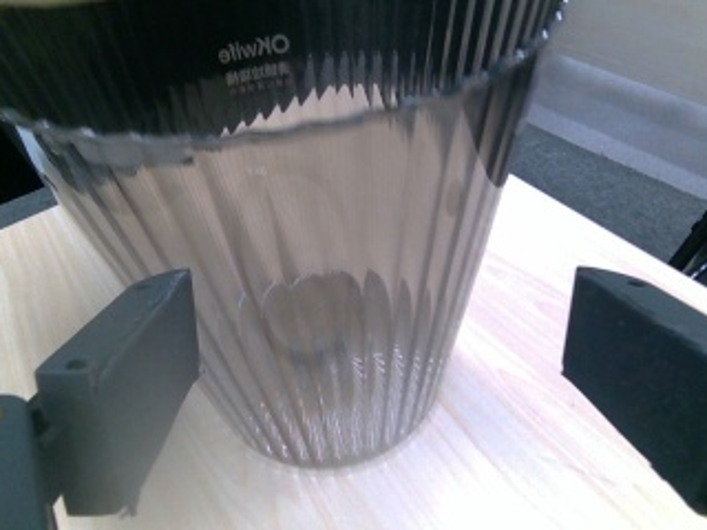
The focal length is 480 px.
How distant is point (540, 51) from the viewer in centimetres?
13.2

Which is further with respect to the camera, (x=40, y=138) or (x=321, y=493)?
(x=321, y=493)

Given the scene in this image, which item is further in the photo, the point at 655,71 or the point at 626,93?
the point at 626,93

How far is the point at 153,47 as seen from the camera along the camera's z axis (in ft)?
0.786

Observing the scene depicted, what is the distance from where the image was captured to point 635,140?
156.5 centimetres

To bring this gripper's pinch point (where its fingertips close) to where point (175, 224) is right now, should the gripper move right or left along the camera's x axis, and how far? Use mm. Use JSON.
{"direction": "left", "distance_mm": 54}

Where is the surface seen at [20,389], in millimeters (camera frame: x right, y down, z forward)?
(-250, 94, 350)

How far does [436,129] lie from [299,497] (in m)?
0.251

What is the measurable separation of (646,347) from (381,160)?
0.234ft

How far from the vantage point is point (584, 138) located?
1643mm

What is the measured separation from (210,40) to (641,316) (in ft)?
0.841

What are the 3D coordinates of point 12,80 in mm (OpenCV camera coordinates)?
(-124, -67, 169)

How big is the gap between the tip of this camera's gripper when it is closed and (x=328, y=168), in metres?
0.032

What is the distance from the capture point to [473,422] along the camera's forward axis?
0.319 meters

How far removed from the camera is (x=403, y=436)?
0.302 m

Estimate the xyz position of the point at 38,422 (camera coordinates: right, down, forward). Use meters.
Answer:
(-0.042, 0.021, 0.062)

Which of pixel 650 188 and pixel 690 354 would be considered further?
pixel 650 188

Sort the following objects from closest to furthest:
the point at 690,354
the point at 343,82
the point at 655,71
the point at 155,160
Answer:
the point at 690,354, the point at 155,160, the point at 343,82, the point at 655,71

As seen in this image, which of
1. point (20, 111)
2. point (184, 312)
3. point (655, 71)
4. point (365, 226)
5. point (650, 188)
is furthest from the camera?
point (650, 188)

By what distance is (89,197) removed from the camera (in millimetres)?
130

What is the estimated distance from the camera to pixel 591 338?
0.089 metres

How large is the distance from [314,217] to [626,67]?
159.7 centimetres

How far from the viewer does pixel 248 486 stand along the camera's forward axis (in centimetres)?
29.6

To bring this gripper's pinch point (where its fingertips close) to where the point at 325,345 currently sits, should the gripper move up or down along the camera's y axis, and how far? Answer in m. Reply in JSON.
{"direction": "down", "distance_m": 0.025}

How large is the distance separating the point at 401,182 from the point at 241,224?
0.045 meters

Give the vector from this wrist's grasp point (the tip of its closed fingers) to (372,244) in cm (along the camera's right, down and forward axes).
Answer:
(0.1, -1.3, 3.5)

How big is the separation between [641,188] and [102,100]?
1.580 meters
